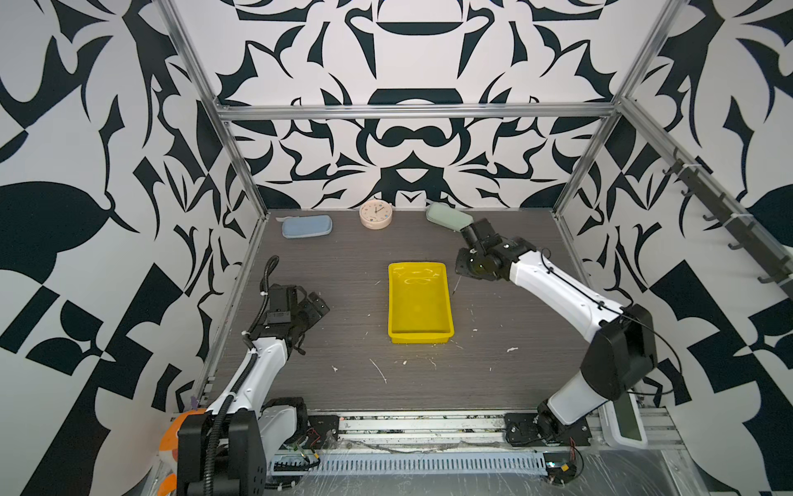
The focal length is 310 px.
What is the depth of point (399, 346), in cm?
88.5
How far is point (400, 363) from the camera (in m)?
0.86
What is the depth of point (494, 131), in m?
1.03
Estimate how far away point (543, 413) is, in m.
0.68
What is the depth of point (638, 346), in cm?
48.5
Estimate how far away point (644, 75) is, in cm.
85.8
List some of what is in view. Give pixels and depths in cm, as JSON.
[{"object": "aluminium base rail", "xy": [661, 430], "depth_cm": 76.6}, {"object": "yellow plastic bin", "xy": [420, 311], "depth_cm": 95.9}, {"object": "pink round alarm clock", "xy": [375, 214], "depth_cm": 118.4}]
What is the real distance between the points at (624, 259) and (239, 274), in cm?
124.7
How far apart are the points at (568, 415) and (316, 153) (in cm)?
101.6
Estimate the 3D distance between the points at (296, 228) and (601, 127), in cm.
107.6
